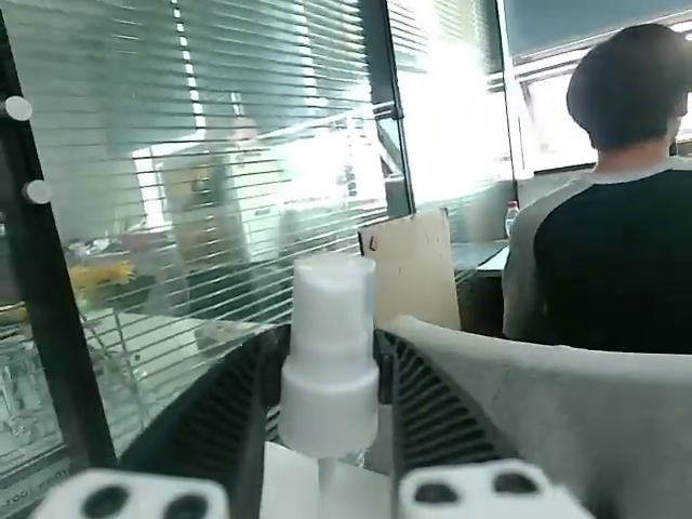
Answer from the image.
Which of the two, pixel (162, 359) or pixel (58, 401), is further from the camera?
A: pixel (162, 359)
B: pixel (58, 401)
A: pixel (162, 359)
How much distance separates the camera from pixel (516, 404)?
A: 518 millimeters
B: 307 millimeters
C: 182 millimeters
A: 518 millimeters
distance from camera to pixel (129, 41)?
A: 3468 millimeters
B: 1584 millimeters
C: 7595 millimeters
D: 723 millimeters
D: 723 millimeters
